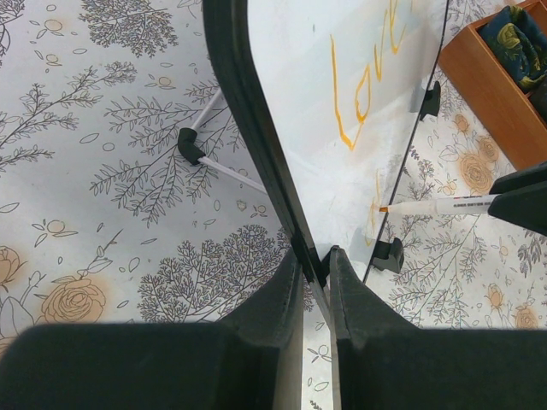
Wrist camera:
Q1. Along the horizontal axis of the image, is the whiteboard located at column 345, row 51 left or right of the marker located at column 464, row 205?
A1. Left.

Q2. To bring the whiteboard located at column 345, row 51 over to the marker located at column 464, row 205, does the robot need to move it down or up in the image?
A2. Down.

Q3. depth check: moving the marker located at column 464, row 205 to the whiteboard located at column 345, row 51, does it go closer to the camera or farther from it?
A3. Closer.

